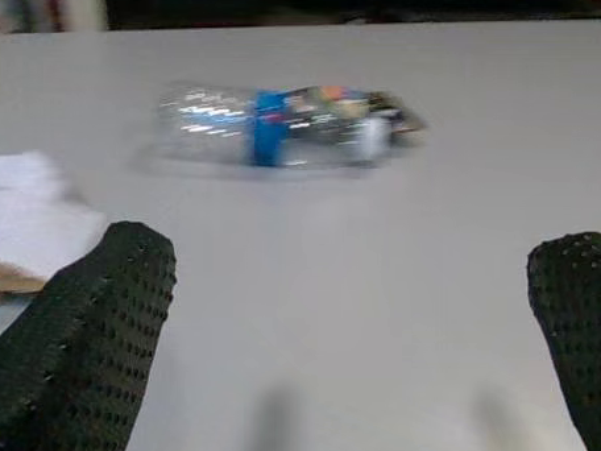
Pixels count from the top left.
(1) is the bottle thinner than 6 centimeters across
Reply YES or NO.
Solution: YES
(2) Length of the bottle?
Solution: around 15.4 centimeters
